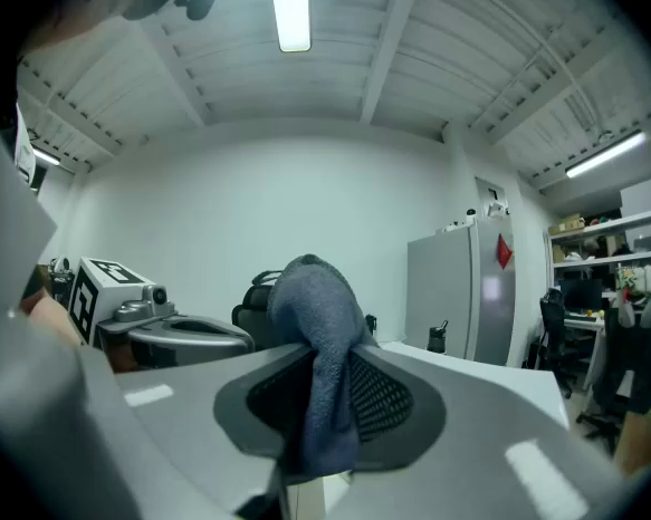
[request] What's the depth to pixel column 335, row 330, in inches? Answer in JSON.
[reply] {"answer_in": 3.7}
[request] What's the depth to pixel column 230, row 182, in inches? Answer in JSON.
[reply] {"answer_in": 50.4}
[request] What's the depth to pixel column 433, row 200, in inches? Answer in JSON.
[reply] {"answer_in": 51.5}
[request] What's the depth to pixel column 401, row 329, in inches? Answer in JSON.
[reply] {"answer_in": 46.6}
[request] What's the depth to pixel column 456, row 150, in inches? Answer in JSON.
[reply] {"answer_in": 48.8}
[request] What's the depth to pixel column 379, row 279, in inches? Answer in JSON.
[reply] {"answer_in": 48.1}
